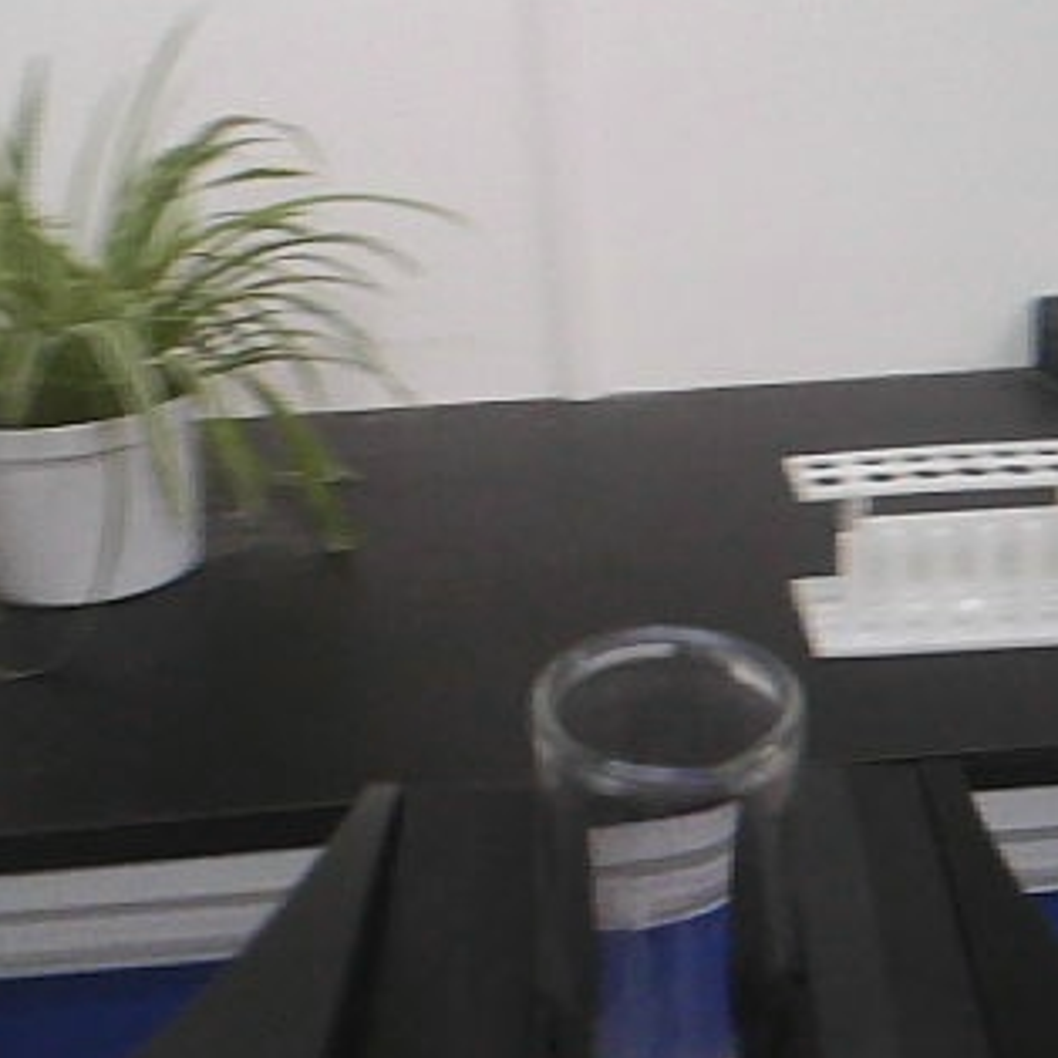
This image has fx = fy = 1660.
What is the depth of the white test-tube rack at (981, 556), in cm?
102.7
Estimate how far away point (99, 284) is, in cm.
107.9
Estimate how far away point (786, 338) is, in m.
1.539
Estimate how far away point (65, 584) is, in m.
1.082
